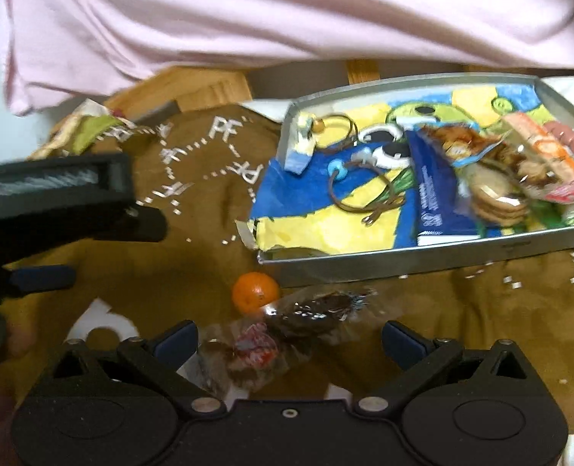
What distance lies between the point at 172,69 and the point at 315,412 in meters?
0.461

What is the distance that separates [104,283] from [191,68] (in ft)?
1.118

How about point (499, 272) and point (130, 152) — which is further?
point (130, 152)

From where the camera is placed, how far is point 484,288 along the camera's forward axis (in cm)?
14.7

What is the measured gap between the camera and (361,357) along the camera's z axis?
14.2cm

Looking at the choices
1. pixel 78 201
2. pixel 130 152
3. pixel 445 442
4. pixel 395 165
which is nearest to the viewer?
pixel 445 442

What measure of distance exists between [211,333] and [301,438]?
0.420ft

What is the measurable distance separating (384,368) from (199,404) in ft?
0.376

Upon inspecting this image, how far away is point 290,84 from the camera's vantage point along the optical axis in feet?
1.262

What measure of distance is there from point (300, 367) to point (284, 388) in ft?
0.050

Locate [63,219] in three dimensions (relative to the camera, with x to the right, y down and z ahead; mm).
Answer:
(-69, -6, 69)

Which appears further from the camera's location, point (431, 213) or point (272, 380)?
point (431, 213)

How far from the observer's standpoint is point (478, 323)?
135 millimetres

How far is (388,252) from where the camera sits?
155 millimetres

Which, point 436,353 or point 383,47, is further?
point 383,47

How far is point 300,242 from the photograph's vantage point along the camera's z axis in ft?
0.652

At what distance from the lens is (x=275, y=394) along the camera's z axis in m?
0.131

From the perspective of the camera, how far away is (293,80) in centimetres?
38.0

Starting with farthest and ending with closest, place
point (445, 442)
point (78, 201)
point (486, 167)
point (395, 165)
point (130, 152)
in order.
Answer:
point (130, 152), point (395, 165), point (486, 167), point (78, 201), point (445, 442)

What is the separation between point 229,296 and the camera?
0.192m

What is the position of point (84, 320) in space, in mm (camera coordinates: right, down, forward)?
(-127, 52, 139)

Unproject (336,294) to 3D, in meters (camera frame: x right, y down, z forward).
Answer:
(0.031, 0.037, 0.171)

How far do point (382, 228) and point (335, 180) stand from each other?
0.069 meters
